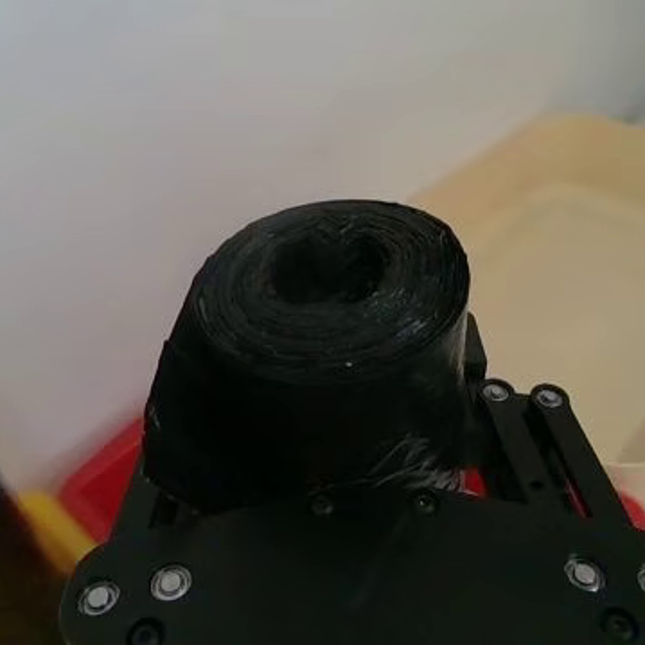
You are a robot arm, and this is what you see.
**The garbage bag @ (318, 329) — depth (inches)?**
It's about 4.7in away.

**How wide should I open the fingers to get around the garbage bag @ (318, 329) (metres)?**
The garbage bag @ (318, 329): about 0.055m.

